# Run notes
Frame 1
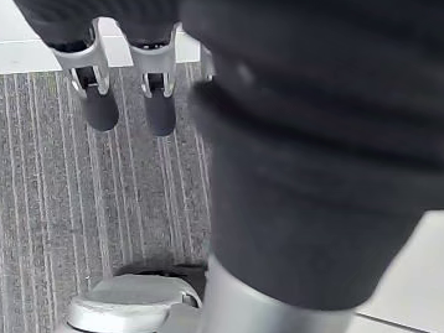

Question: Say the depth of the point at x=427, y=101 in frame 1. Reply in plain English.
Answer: The picture puts the point at x=427, y=101 in frame 1 at a depth of 0.061 m.

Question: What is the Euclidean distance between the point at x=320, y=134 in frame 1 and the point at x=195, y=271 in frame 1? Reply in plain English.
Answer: In the real scene, the point at x=320, y=134 in frame 1 and the point at x=195, y=271 in frame 1 are separated by 0.518 m, point to point.

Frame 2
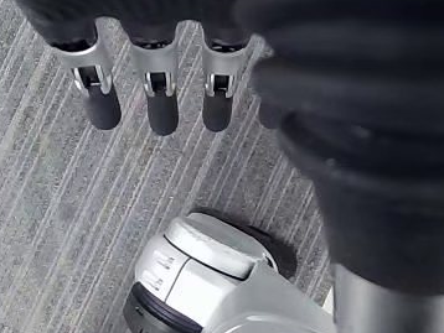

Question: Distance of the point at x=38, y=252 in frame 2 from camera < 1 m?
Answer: yes

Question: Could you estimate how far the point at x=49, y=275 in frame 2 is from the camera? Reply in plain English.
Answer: The distance from the camera to the point at x=49, y=275 in frame 2 is 0.582 m.

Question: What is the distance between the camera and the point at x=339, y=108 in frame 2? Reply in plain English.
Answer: The point at x=339, y=108 in frame 2 lies at roughly 0.060 m from the camera.

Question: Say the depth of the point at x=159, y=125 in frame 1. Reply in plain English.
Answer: The distance between the lens and the point at x=159, y=125 in frame 1 is 0.197 m.

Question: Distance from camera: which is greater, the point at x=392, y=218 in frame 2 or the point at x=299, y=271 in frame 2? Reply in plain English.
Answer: Between the point at x=392, y=218 in frame 2 and the point at x=299, y=271 in frame 2, the one lying at greater depth is the point at x=299, y=271 in frame 2.

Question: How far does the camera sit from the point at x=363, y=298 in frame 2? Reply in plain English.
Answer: The scene depth at the point at x=363, y=298 in frame 2 is 0.073 m.

